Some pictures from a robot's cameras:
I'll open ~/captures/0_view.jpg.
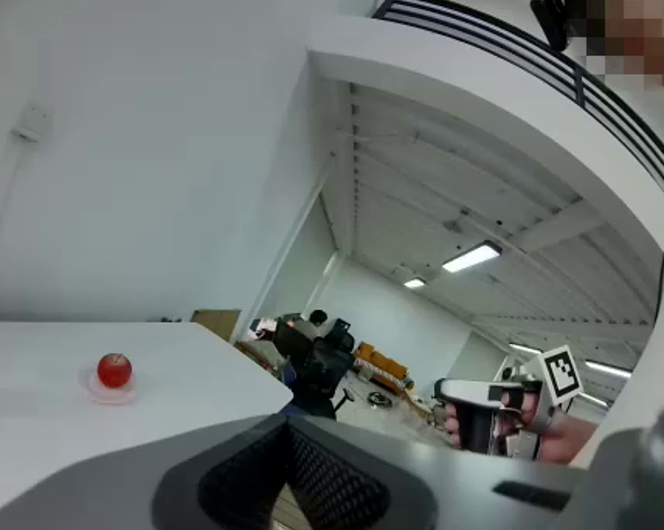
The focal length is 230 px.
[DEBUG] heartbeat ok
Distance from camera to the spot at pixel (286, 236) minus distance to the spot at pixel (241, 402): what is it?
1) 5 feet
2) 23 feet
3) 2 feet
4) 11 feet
1
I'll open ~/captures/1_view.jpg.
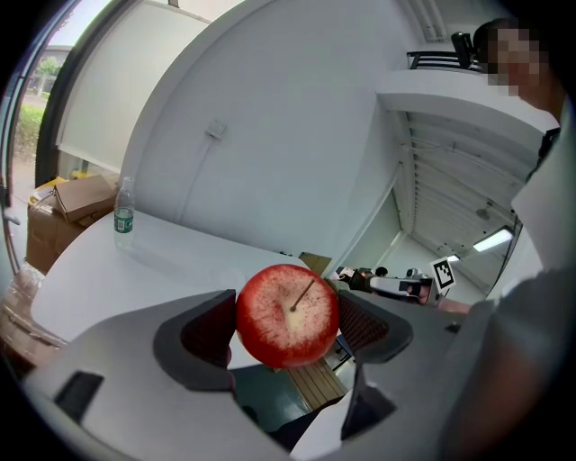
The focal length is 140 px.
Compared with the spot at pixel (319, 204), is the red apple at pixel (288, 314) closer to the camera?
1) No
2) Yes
2
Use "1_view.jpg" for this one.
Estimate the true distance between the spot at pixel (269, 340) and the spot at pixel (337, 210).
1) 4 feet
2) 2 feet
1
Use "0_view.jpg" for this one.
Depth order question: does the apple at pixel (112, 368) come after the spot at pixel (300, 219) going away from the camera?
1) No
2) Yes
1
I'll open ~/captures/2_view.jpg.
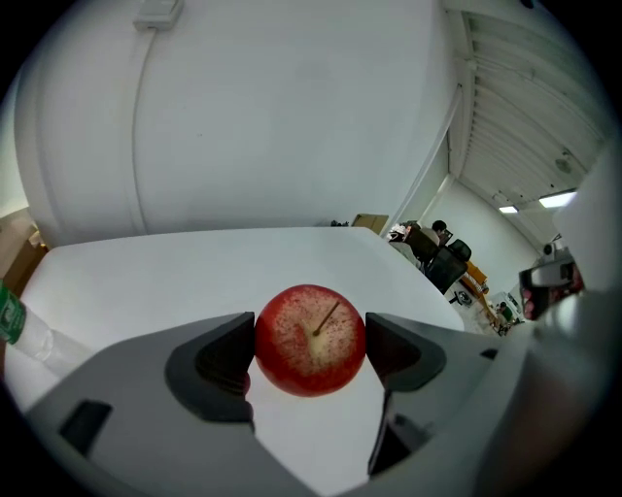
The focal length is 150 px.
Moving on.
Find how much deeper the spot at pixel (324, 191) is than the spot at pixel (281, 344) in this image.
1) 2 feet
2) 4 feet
1
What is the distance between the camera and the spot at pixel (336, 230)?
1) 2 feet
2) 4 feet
1
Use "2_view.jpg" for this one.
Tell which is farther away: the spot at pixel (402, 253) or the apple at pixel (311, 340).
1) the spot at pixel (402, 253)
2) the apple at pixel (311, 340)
1
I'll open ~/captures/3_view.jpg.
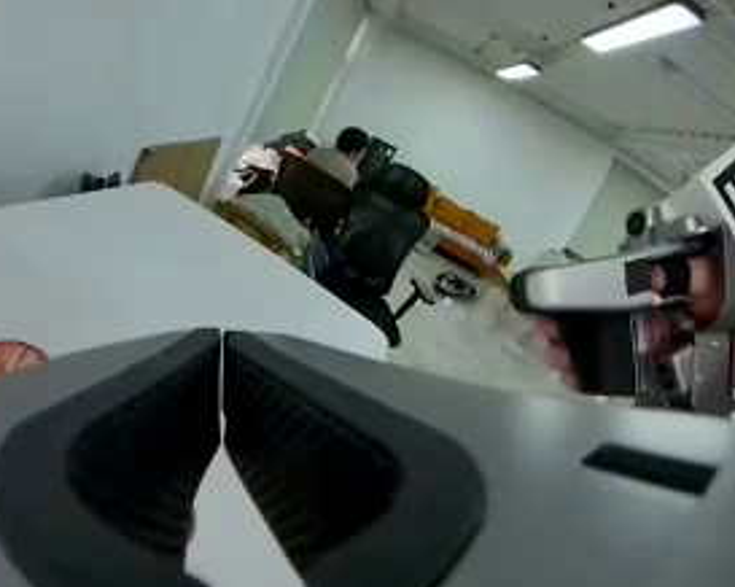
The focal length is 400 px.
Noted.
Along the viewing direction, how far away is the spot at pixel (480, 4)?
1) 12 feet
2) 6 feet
1
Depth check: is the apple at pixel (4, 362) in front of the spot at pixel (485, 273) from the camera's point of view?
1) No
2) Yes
2
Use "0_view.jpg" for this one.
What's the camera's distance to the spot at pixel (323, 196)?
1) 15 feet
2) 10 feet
2
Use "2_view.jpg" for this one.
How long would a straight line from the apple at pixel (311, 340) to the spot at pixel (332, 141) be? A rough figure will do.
2 feet
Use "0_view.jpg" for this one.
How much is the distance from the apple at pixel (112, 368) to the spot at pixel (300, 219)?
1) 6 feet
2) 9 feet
1
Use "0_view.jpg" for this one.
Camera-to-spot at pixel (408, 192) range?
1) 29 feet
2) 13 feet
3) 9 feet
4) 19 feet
3
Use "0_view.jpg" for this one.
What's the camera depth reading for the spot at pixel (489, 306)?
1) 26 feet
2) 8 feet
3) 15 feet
3
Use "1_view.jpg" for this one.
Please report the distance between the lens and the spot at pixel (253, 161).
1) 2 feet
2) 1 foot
1
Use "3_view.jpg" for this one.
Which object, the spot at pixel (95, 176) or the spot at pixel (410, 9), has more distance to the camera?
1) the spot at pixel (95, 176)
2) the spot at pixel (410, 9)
2
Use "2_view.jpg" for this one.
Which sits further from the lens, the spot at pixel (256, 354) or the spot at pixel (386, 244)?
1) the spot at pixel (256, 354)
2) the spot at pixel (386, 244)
2
